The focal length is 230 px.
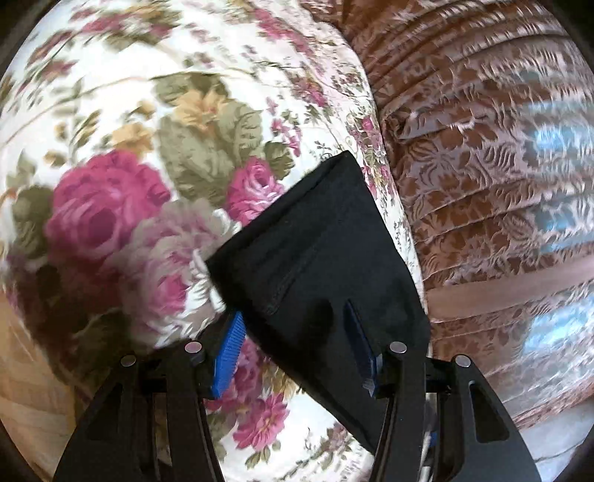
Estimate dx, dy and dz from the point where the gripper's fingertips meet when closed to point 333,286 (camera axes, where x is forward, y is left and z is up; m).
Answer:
(0.035, -0.026, 0.007)

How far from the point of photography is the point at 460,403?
44 mm

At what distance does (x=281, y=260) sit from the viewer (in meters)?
0.13

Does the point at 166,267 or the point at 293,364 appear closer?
the point at 166,267

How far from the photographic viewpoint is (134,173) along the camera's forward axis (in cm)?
7.2

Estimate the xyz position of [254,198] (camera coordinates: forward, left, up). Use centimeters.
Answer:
(13.2, 2.6, 2.9)

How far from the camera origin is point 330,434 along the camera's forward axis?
0.14 m

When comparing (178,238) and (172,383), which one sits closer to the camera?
(172,383)

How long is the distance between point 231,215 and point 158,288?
0.05 meters

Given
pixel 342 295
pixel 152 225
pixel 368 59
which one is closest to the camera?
pixel 152 225

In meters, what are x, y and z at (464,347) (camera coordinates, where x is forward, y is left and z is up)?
(0.597, -0.593, -0.352)

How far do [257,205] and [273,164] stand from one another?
0.04m

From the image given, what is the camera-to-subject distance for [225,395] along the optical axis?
0.300 ft

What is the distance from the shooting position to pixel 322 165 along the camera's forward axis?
20.7 cm

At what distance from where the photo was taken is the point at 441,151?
0.39 m

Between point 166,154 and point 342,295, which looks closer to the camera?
point 166,154

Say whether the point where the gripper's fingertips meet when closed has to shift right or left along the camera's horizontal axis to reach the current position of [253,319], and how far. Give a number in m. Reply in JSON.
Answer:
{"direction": "left", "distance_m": 0.023}

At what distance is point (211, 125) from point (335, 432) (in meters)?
0.25

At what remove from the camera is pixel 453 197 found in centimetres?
44.0

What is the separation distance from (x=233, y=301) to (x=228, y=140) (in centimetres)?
8.9

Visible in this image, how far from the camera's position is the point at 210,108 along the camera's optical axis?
106 mm

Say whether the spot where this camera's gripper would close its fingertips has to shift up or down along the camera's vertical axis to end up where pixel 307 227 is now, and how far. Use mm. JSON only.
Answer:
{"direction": "up", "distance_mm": 49}

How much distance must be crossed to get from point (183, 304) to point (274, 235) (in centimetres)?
6.7

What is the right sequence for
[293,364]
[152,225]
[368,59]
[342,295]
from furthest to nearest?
[368,59] > [342,295] > [293,364] > [152,225]

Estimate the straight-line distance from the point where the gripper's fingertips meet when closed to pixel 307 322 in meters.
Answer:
0.01

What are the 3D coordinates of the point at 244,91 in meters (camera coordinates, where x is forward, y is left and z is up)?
(0.133, 0.038, 0.113)

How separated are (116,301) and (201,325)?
0.04 metres
